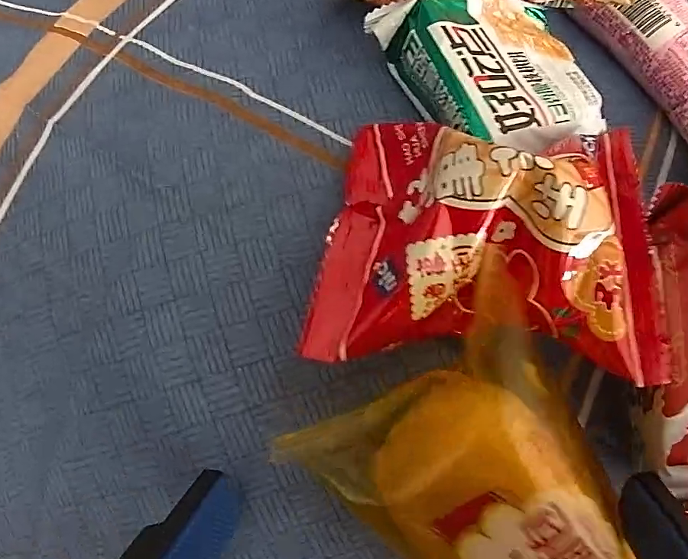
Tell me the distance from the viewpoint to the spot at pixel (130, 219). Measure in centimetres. 13.0 centimetres.
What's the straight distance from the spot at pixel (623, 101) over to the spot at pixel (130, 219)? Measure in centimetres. 18.2 centimetres.
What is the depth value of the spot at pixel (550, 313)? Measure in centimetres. 9.0 centimetres.
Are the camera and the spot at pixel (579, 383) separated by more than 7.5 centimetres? Yes.
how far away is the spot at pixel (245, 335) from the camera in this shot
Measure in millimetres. 123 millimetres.
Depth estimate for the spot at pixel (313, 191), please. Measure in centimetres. 13.5 centimetres.
